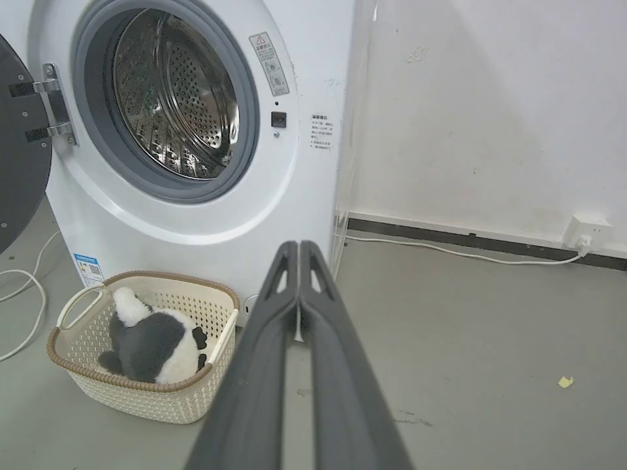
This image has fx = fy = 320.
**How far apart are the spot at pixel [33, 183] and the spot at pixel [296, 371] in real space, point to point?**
Roughly 59.8 cm.

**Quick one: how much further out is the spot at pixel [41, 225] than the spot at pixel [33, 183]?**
by 53.5 cm

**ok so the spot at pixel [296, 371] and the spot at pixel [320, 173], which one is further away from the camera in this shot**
The spot at pixel [296, 371] is the farther one.

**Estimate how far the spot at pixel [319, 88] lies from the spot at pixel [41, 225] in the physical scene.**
Roughly 117.5 cm.

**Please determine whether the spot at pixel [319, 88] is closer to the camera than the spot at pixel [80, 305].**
yes

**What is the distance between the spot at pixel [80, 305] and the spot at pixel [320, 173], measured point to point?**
50.5 cm

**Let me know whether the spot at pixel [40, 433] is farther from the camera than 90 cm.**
no

